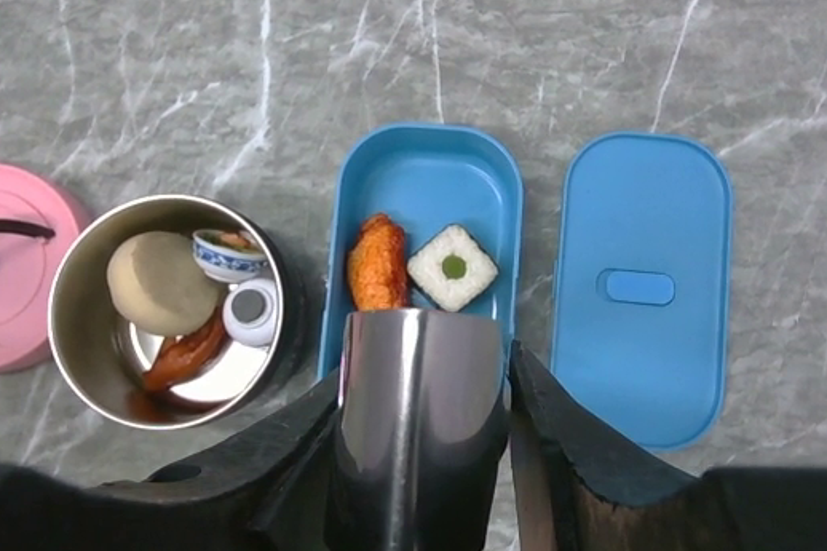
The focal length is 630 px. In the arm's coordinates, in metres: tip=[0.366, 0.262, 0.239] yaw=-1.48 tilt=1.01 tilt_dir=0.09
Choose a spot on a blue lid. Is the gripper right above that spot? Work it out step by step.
Blue lid: pixel (641, 272)
Spot straight below the gripper: (444, 361)
Offset right in the image ≈ 0.105 m
Offset up in the image ≈ 0.056 m
Image right, in the arm's axes = (cos(yaw), sin(yaw)) = (cos(-1.48), sin(-1.48)) = (0.091, -0.996)
Image up, in the arm's axes = (-sin(yaw), cos(yaw)) = (0.996, 0.091)
Move = offset right * image right + offset up * image up = 0.105 * (0.091, -0.996) + 0.056 * (0.996, 0.091) = (0.065, -0.099) m
Goal = tip + move = (0.366, 0.262) + (0.065, -0.099) = (0.431, 0.163) m
Distance to move = sqrt(0.065^2 + (-0.099)^2) = 0.118 m
Lined up (within 0.02 m)? 0.118 >= 0.02, so no
